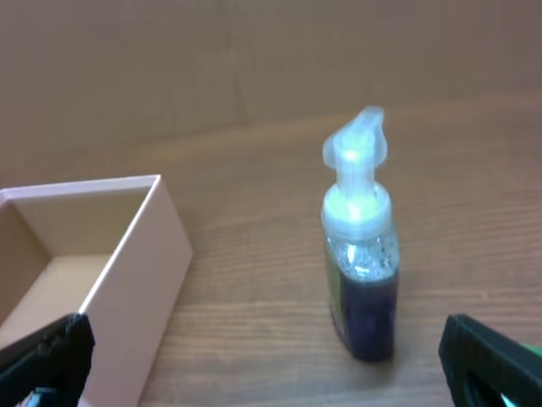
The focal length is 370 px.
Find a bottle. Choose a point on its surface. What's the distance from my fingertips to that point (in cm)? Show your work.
Where the fingertips would meet: pixel (260, 336), depth: about 9.5 cm
Bottle: pixel (358, 226), depth: about 21.4 cm
Forward = object depth - fingertip depth = 21.4 - 9.5 = 11.9 cm
Right of the fingertips: about 5.7 cm
Down from the fingertips: about -2.1 cm
Total distance = sqrt(forward^2 + right^2 + down^2) = sqrt(11.9^2 + 5.7^2 + (-2.1)^2) = 13.4 cm
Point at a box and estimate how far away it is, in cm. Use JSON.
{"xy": [75, 247], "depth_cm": 42.6}
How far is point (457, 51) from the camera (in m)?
0.534
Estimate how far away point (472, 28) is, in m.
0.514
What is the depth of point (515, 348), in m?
0.072
